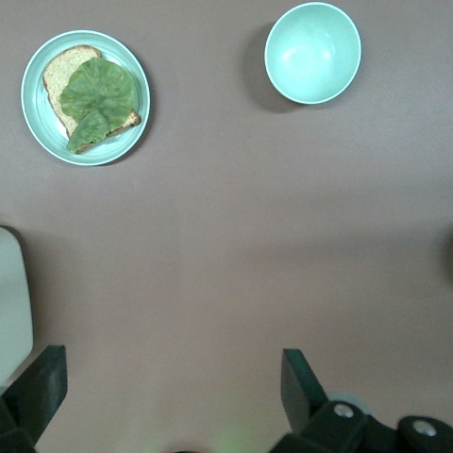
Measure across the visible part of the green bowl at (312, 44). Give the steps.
Real size ≈ 13.4 cm
Edges: (265, 52), (360, 52)
Size in the image = 360 - 265 = 95 px
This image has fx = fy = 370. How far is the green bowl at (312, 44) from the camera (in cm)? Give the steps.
Depth = focal length · real size / size in the image = 370 · 13.4 / 95 = 52.2 cm
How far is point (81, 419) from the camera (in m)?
0.690
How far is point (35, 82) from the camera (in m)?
0.567
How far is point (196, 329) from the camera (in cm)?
65.0
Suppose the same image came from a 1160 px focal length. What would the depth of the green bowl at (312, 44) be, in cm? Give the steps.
Depth = focal length · real size / size in the image = 1160 · 13.4 / 95 = 163.6 cm
